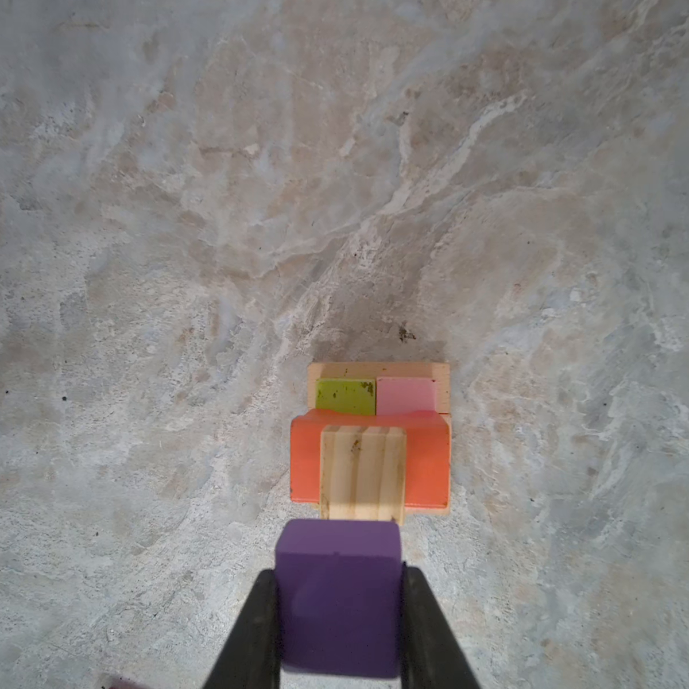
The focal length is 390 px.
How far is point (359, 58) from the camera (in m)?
0.212
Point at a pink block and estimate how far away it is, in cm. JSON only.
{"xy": [406, 395], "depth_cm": 18.8}
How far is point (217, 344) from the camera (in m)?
0.226
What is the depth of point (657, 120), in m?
0.200
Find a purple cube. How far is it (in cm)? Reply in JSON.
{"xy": [337, 561], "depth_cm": 8.8}
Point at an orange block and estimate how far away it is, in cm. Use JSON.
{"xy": [425, 426], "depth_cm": 14.3}
